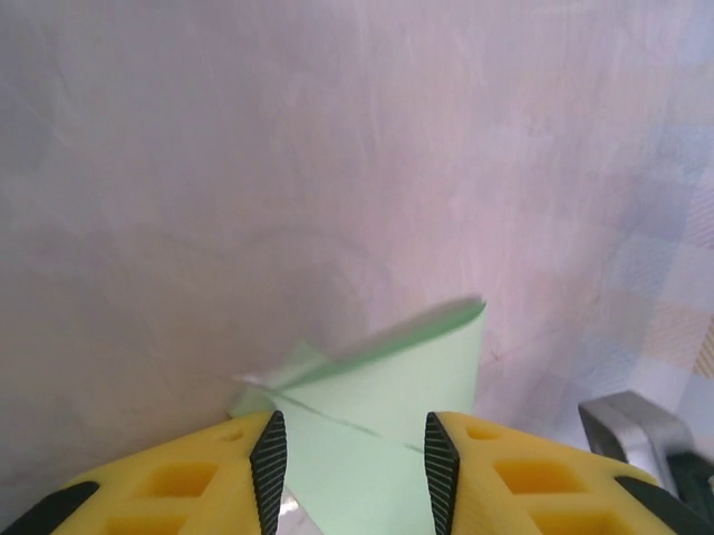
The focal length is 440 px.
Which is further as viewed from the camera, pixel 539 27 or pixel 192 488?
pixel 539 27

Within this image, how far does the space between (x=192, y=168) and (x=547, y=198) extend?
5.01 inches

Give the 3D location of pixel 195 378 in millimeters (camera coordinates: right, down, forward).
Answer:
(-28, 20, 80)

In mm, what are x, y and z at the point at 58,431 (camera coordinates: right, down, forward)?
(-45, 25, 66)

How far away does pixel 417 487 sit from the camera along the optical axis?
14.7 centimetres

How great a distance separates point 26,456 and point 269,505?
3.9 centimetres

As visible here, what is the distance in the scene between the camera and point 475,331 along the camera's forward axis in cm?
14.5

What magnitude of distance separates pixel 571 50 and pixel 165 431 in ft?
0.507

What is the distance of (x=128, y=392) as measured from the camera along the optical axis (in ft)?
0.236

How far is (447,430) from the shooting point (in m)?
0.078

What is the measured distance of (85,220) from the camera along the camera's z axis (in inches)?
2.39

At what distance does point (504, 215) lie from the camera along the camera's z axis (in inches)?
5.40

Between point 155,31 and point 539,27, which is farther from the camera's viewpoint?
point 539,27

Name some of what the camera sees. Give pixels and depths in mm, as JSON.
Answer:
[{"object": "metal bracket", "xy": [630, 418], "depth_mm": 160}, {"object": "paper plane", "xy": [391, 380], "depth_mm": 120}]

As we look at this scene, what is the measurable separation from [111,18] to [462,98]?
0.258 feet

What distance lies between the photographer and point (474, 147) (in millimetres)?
117

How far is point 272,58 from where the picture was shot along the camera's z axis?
0.073 m

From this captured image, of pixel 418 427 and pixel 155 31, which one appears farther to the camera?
pixel 418 427
